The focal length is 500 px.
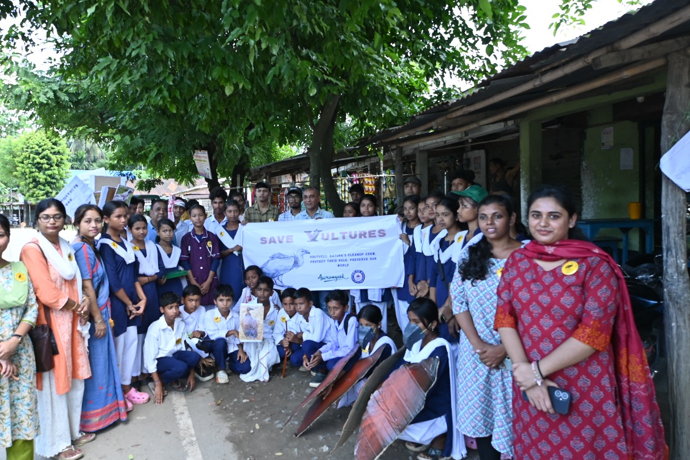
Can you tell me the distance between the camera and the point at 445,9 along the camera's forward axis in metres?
6.84

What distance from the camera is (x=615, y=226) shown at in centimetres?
660

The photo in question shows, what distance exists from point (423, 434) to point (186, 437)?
71.2 inches

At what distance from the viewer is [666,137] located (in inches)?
126

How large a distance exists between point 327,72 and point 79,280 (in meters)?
3.96

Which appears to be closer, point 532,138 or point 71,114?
point 532,138

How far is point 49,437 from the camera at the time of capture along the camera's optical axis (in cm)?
348

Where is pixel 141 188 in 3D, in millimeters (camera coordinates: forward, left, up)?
(16606, 6988, 1438)

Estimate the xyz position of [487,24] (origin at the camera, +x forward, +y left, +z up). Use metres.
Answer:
(6.99, -1.97, 2.86)

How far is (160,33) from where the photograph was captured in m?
4.40

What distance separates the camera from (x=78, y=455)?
3.51 meters

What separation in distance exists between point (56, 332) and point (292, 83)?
139 inches

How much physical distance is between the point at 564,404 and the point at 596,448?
9.7 inches

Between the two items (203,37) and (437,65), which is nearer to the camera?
(203,37)

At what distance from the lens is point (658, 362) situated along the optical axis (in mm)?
4456

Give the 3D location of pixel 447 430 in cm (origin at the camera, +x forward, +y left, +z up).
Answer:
(347, -68, -135)

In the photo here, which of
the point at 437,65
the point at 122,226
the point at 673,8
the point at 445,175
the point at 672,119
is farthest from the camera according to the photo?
the point at 445,175

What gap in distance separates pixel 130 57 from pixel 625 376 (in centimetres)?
524

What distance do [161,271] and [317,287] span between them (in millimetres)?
1768

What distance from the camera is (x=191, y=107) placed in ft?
18.9

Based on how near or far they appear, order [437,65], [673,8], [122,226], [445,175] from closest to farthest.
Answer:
[673,8]
[122,226]
[437,65]
[445,175]

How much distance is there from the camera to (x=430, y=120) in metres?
5.52

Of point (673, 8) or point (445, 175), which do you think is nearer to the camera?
point (673, 8)
